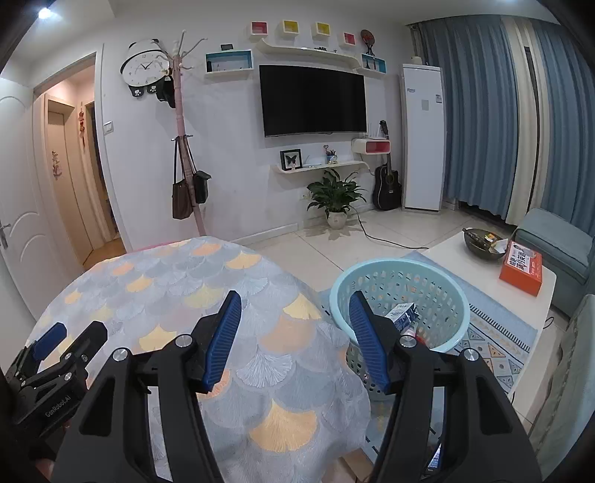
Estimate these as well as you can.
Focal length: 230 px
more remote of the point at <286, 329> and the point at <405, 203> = point at <405, 203>
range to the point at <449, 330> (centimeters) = 35
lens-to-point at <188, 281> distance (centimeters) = 32
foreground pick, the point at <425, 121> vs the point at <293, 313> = point at <293, 313>
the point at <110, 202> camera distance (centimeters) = 132
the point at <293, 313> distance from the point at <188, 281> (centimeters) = 18
